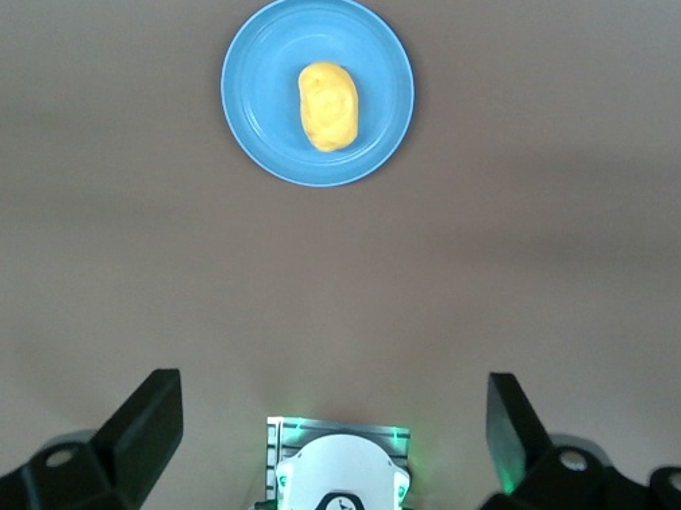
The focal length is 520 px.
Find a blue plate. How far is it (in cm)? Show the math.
Pixel: (303, 30)
Opposite edges: (222, 90), (413, 90)
Span in pixels = 413 - 222 = 191 px
Real span ≈ 19.9 cm
Depth = focal length * real span / span in pixels = 520 * 19.9 / 191 = 54.2 cm
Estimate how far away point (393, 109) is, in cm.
55.1
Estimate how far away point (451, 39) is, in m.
0.540
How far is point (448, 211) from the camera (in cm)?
60.0
